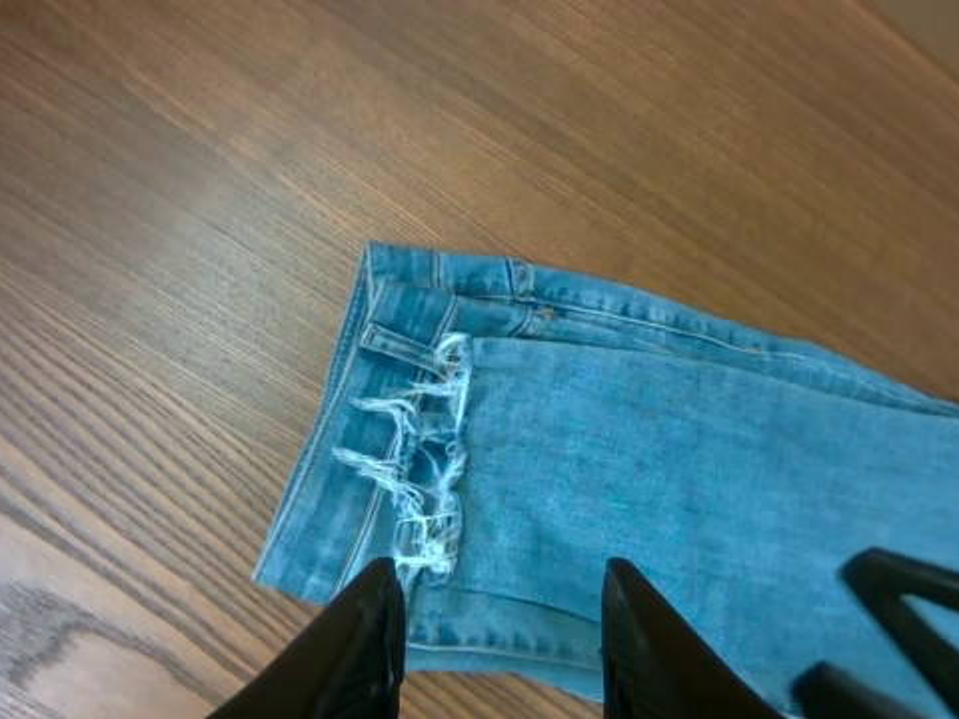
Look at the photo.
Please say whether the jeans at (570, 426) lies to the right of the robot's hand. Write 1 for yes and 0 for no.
1
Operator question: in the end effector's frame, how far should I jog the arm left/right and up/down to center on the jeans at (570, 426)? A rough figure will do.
It's 3 centimetres to the right and 11 centimetres down.
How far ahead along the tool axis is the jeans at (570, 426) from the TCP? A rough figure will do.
22 centimetres from the fingertips.
